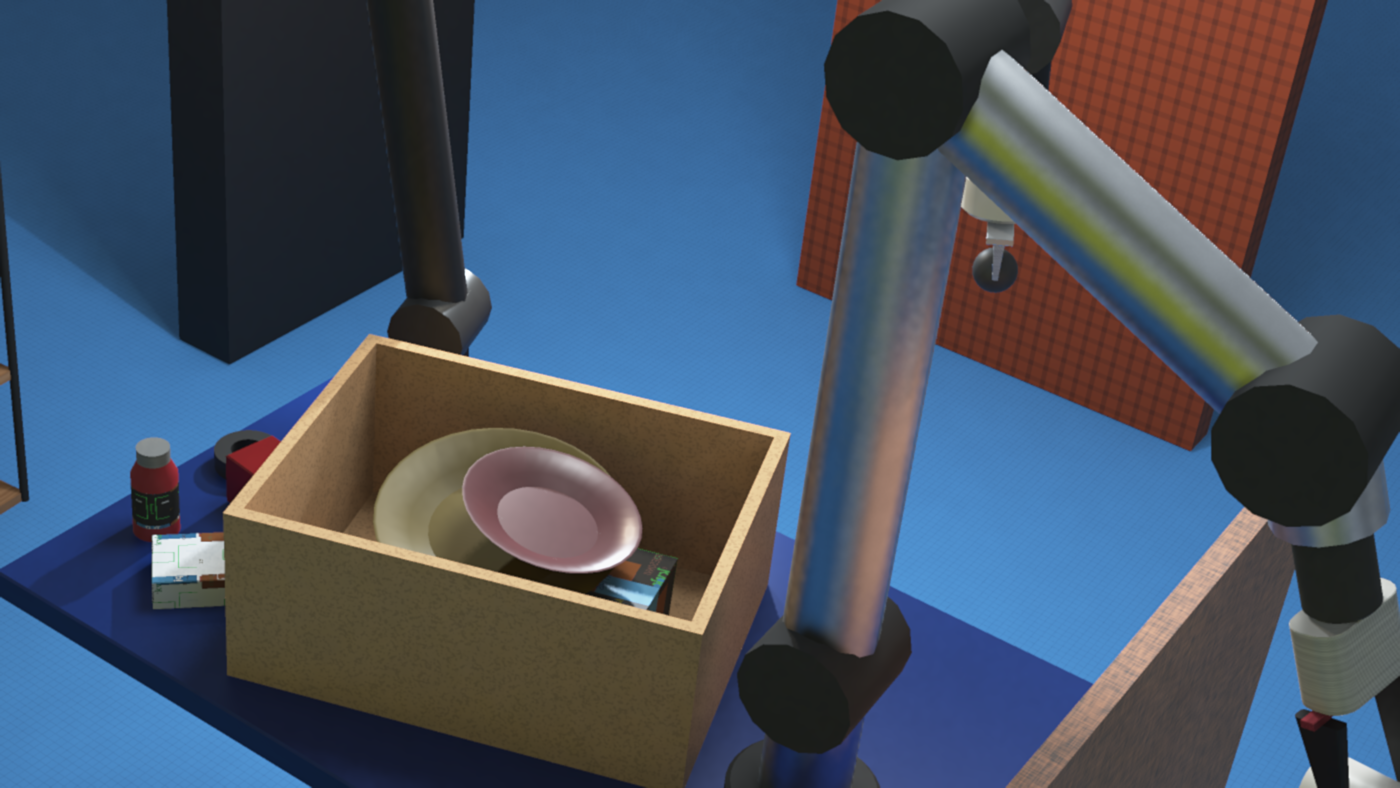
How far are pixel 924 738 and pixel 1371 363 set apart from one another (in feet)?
2.106

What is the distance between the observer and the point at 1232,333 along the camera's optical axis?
4.233ft

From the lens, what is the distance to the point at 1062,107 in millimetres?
1329

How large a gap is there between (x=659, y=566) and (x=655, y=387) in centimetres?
162.8

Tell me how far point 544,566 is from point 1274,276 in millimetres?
2609

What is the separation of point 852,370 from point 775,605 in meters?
0.540

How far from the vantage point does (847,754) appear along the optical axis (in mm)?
1644

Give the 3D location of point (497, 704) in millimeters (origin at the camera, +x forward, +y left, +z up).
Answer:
(1726, 165, -253)

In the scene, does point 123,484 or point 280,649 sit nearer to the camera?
point 280,649

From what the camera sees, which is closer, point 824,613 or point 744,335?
point 824,613

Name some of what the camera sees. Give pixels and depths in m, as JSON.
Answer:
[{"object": "ball", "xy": [986, 268], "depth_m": 1.850}, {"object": "plate", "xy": [552, 509], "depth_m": 1.819}]

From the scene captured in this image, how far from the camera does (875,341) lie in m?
1.430

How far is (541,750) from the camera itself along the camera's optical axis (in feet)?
5.706

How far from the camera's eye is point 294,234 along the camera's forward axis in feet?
11.168

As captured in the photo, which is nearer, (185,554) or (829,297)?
(185,554)

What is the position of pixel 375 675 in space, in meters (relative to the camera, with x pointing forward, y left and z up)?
(1.746, 0.267, -0.232)

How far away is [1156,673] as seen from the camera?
1.440 metres

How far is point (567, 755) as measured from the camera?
1734mm
